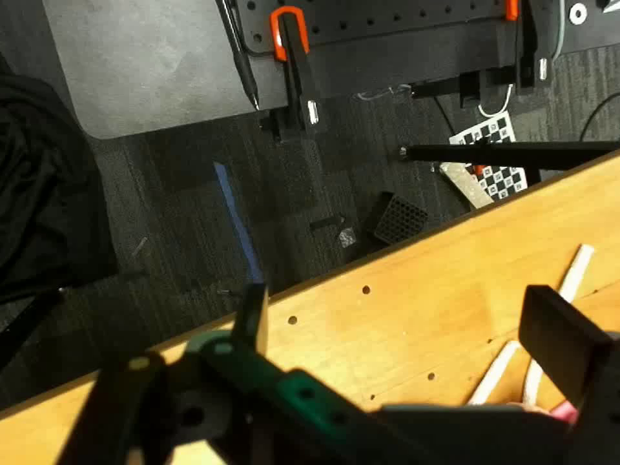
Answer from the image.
the depth at the spot at (599, 52)? [meters]
Answer:
1.59
Relative to the spot at (474, 279), how far back does the spot at (61, 306) sit? [meters]
Answer:
0.78
Tell me how far into the scene the spot at (454, 290) sits, measured from the camera. [meters]
Answer:
0.51
Estimate depth: the spot at (387, 254). [meters]
Answer:
0.48
Please estimate how far the spot at (387, 254) lies from the spot at (474, 279). [meters]
Answer:
0.11
Give me the range from the camera to the spot at (159, 173). [meters]
Answer:
1.28
What's the camera's distance to the spot at (382, 195)? [meters]
Answer:
1.45
